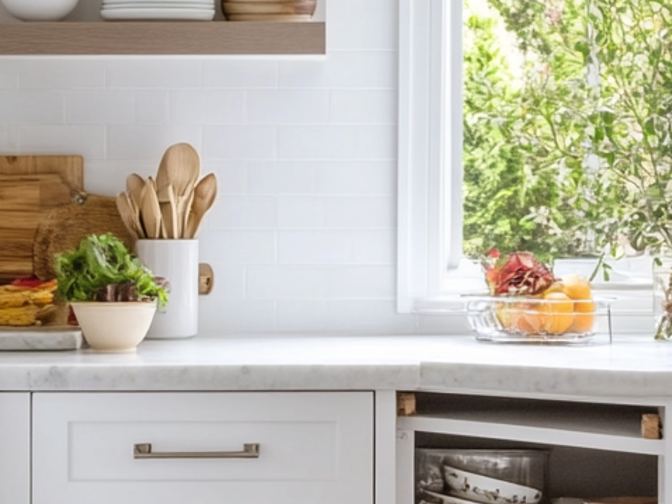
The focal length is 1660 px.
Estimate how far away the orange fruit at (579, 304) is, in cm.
296.9
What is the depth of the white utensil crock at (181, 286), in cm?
311.1
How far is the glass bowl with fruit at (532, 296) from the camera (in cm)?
297.3
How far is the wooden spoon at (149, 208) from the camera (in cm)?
310.9
